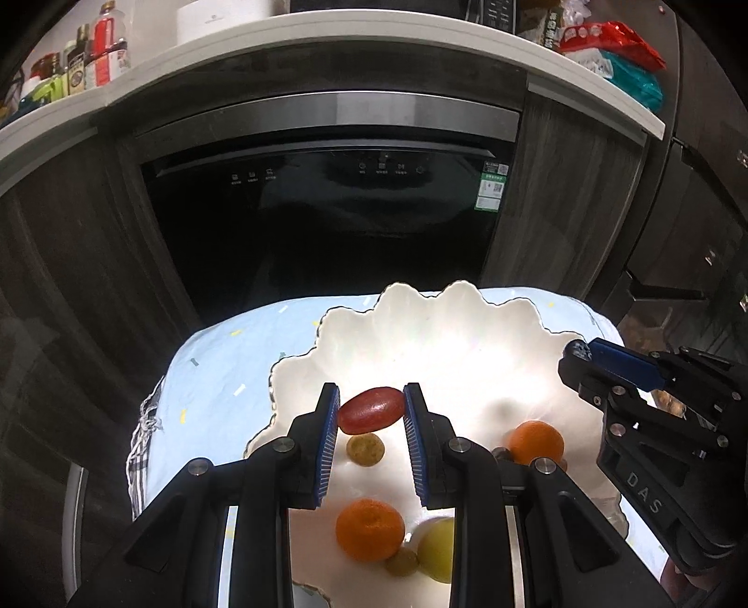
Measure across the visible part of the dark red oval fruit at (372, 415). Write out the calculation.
Physical span ≈ 1.7 cm
Opposite edges: (365, 391), (377, 431)
Span in the image = √((377 − 365)² + (431 − 391)²) = 42 px
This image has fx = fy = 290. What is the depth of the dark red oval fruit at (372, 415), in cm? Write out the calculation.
Depth = focal length × physical span / span in the image = 290 × 1.7 / 42 = 11.7 cm
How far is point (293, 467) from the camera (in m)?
0.069
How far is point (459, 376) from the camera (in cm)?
25.3
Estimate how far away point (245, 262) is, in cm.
47.0
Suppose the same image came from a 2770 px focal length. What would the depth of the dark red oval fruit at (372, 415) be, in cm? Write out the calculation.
Depth = focal length × physical span / span in the image = 2770 × 1.7 / 42 = 112.1 cm
